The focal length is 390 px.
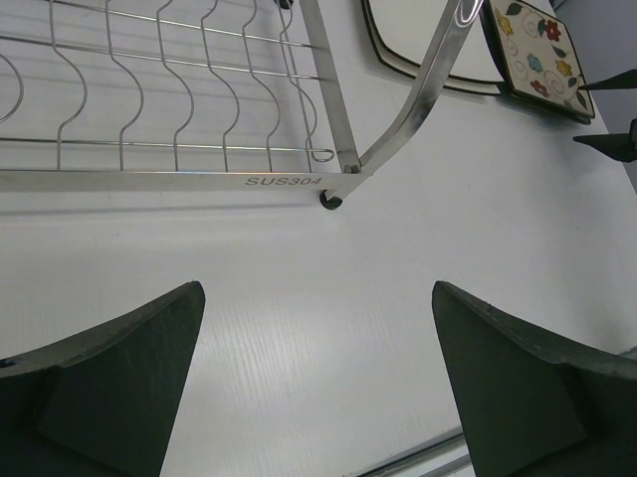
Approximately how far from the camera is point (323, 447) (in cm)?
32.6

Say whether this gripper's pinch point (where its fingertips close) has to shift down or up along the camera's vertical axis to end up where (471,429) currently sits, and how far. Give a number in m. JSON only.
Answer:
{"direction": "down", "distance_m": 0.036}

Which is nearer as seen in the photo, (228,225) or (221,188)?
(221,188)

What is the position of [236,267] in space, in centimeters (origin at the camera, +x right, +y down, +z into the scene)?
(-7.3, 2.0, 34.0)

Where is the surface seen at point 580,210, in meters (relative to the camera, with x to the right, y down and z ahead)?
(0.402, -0.053, 0.597)

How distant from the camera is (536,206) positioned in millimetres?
552

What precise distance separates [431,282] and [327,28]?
333 millimetres

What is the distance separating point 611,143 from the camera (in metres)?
0.56

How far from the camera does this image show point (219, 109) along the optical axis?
1.244 feet

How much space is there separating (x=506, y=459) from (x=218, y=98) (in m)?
0.38

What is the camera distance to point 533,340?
8.8 cm

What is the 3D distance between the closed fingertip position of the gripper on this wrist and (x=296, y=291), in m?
0.21

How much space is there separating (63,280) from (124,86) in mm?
179

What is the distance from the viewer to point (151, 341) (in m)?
0.10

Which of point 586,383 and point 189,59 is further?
point 189,59

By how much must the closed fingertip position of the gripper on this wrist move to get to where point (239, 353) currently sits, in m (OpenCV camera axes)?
(-0.065, 0.072, 0.170)

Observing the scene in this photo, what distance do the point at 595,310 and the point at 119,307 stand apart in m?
0.59

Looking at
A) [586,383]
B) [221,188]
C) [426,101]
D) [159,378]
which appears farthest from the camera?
[221,188]

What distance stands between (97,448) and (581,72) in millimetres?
875

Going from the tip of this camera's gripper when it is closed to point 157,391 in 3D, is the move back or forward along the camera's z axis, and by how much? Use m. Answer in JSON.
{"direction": "back", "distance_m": 0.041}

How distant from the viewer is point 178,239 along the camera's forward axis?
0.33 meters

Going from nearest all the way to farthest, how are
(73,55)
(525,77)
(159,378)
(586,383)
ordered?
(586,383) → (159,378) → (73,55) → (525,77)

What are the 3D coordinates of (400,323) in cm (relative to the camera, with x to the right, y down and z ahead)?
(8.1, 8.0, 39.5)

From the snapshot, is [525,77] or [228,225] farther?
[525,77]

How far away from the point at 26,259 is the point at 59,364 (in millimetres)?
259

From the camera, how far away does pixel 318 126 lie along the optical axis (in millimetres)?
424

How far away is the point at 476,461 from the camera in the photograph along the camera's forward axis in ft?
0.36
